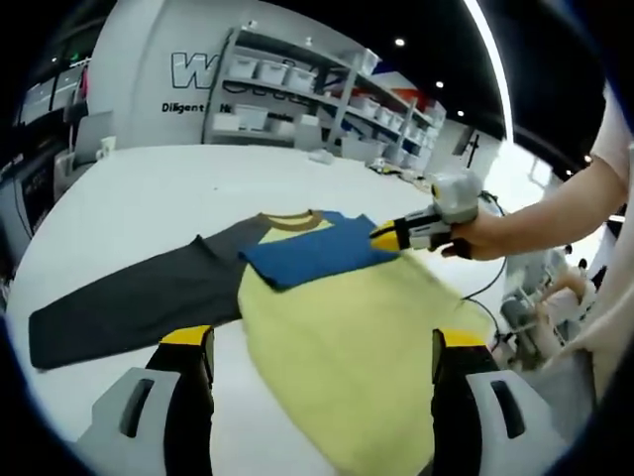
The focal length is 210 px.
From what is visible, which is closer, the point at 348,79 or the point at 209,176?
the point at 209,176

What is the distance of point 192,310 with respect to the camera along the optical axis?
18.1 cm

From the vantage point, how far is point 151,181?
0.39m

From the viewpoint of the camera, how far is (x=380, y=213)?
0.59m

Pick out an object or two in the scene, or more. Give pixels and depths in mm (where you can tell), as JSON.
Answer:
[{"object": "back wall", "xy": [149, 59]}, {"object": "dark grey sleeve", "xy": [129, 297]}, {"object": "yellow garment", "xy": [347, 337], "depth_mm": 214}, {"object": "white table", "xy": [149, 188], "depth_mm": 357}, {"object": "blue sleeve", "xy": [312, 248], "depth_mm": 338}]

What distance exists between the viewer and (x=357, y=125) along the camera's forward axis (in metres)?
3.32

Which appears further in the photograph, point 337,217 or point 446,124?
point 446,124

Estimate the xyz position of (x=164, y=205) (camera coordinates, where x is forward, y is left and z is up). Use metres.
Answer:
(0.324, 0.304, 0.061)

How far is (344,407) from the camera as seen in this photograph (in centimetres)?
14.3

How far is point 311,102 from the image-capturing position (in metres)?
2.61

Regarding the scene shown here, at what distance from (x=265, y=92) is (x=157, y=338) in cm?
288.6

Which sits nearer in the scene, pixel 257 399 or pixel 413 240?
pixel 257 399

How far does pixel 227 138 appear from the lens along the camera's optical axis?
2.06m

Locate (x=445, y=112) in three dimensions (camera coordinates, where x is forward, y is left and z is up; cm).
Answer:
(415.2, -330.4, 331.4)

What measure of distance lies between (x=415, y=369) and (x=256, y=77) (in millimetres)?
2453

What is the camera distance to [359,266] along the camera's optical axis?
1.095ft

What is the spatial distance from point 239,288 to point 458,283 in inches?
16.65

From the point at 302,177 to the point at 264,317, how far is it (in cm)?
57.0
